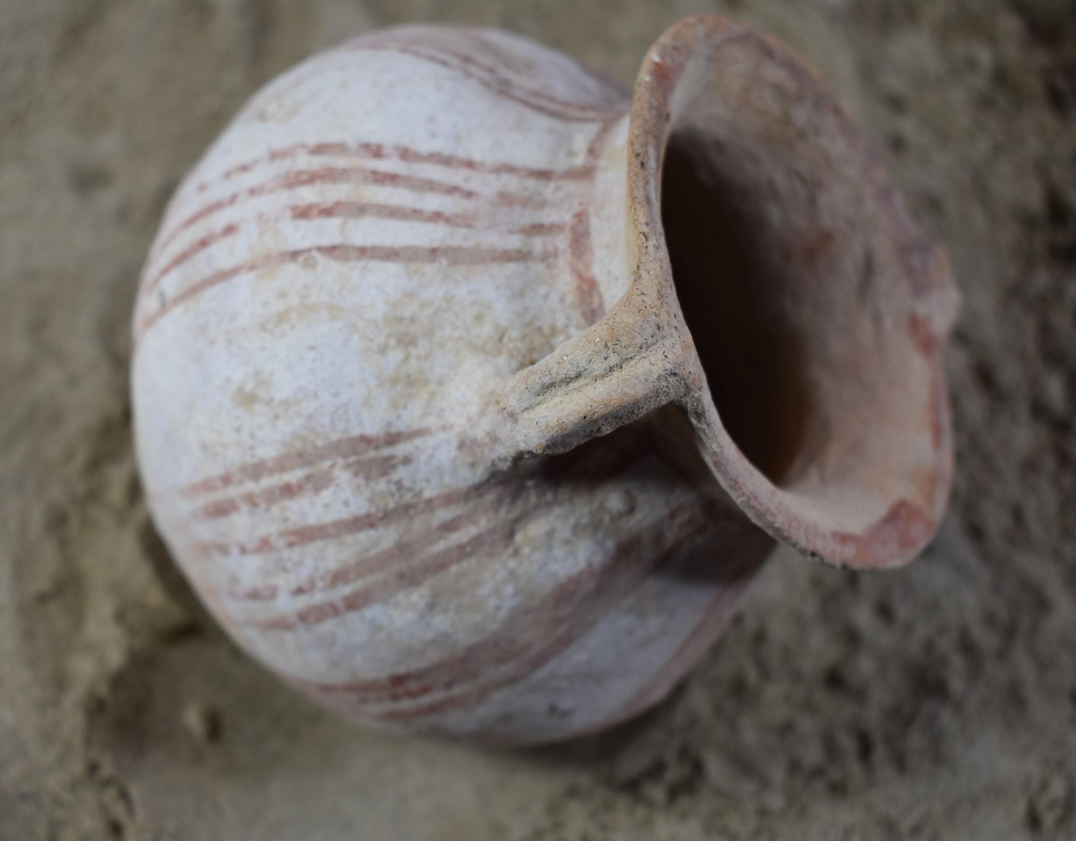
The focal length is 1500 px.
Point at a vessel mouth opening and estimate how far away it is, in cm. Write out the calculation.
Pixel: (799, 292)
Edge pixels: (717, 42), (867, 524)
Apparent size = √((867 − 717)² + (524 − 42)²) = 505 px
True size ≈ 11.5 cm
Distance from the camera = focal length × true size / apparent size = 1500 × 11.5 / 505 = 34.2 cm
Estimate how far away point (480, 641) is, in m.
0.295
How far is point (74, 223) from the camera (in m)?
0.414
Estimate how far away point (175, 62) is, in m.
0.438
